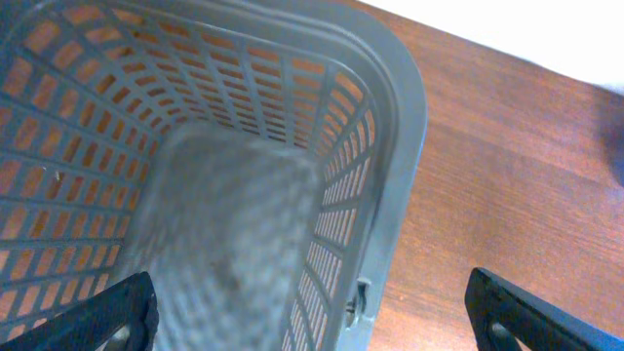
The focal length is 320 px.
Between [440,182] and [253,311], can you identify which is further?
[440,182]

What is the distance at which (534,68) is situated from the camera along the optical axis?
0.496 m

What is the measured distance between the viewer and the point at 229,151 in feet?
1.434

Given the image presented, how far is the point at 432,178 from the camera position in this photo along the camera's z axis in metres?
0.467

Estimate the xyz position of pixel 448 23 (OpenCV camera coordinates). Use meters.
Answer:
(0.211, -0.239, 0.492)

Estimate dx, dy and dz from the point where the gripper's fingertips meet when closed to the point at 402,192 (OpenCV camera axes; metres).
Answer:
(0.049, -0.025, 0.076)

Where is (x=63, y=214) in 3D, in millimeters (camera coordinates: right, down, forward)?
(-256, 39, 321)

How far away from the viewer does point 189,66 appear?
29.1 centimetres

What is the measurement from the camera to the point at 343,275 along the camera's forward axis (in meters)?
0.181

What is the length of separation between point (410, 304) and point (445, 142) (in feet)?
0.788

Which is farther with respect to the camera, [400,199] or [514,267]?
[514,267]

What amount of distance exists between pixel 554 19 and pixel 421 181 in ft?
0.903

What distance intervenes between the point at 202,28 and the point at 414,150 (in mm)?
169

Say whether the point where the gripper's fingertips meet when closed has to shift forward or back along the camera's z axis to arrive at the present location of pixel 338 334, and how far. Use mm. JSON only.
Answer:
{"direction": "forward", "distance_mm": 76}

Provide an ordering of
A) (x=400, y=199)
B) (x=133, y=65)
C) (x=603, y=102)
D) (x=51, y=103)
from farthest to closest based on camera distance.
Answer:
(x=603, y=102), (x=133, y=65), (x=51, y=103), (x=400, y=199)

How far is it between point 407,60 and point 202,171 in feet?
1.080

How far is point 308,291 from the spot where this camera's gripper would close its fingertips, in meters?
0.257

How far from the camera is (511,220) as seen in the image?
45.8 cm

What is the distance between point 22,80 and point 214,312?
0.312 metres

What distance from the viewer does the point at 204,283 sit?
0.410 m

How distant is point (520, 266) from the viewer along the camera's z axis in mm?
447

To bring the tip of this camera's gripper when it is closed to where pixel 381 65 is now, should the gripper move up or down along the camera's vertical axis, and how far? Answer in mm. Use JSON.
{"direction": "up", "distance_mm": 98}

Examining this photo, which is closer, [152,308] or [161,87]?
[152,308]

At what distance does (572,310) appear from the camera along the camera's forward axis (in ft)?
1.435

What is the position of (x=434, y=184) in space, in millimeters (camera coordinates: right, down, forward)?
(178, 12, 465)

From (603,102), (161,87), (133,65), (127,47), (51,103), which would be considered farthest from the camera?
(603,102)

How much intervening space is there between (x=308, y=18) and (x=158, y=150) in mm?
319
